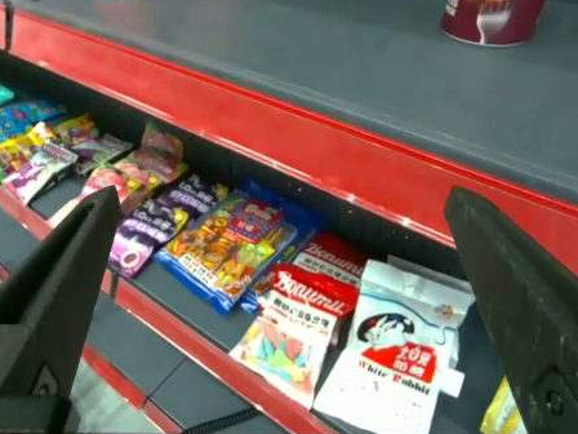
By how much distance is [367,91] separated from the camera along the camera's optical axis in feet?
0.86

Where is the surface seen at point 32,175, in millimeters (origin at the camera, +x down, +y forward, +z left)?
(-84, 810, 514)

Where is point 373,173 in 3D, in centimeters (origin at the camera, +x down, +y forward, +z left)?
(-2.3, 23.6, -4.5)

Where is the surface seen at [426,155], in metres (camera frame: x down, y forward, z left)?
(-0.031, 0.223, -0.069)

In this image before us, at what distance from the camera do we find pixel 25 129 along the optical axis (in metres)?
0.94

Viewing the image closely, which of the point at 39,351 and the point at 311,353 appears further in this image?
the point at 311,353

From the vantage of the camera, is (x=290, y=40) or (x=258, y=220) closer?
(x=290, y=40)

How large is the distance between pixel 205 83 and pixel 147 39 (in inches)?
2.91

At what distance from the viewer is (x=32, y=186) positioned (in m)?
0.79

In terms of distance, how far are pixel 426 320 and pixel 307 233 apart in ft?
0.78

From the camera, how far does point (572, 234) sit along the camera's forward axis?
0.649 feet

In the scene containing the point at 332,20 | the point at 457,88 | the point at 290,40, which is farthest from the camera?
the point at 332,20

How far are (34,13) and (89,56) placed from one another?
91 millimetres

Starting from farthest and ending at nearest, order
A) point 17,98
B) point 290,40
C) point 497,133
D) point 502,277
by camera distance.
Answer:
point 17,98, point 290,40, point 497,133, point 502,277

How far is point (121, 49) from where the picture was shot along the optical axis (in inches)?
12.12

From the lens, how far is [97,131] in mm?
970

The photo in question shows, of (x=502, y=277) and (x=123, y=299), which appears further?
(x=123, y=299)

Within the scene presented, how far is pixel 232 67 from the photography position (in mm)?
275

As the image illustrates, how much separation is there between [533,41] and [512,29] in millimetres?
35

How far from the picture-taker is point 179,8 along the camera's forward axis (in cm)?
37.1

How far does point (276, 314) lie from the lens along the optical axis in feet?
1.94

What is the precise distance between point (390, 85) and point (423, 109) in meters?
0.03

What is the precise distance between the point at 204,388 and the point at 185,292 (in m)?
0.41
